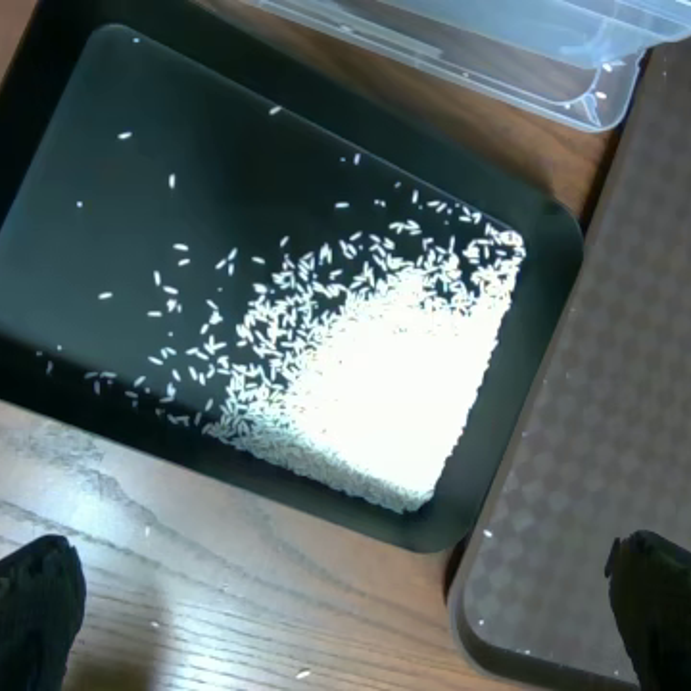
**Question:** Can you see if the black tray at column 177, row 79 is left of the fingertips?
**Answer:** Yes.

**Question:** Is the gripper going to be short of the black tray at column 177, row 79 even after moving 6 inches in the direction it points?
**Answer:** Yes.

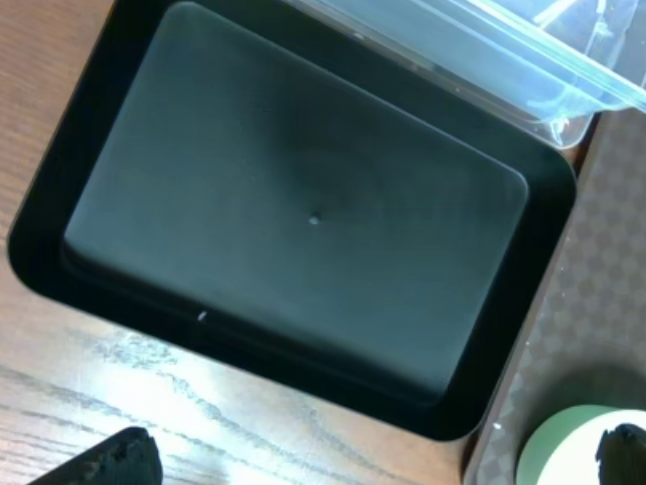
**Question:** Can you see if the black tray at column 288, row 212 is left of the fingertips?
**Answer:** Yes.

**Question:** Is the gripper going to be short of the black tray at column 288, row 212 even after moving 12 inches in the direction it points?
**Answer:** No.

